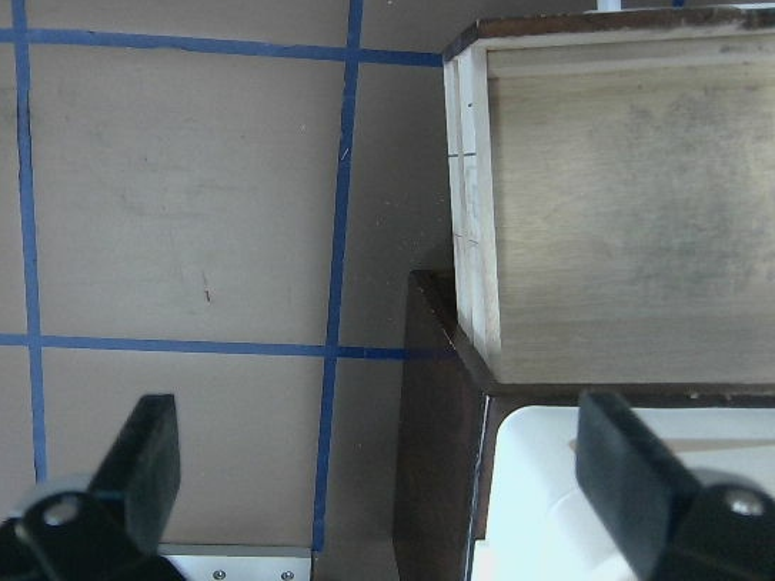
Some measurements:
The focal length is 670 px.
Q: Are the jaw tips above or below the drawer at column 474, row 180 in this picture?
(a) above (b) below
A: b
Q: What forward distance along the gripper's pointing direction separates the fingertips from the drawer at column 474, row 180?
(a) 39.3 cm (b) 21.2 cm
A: b
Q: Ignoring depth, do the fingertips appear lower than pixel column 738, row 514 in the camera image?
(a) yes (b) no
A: b
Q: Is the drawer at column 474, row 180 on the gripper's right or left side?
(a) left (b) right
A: b
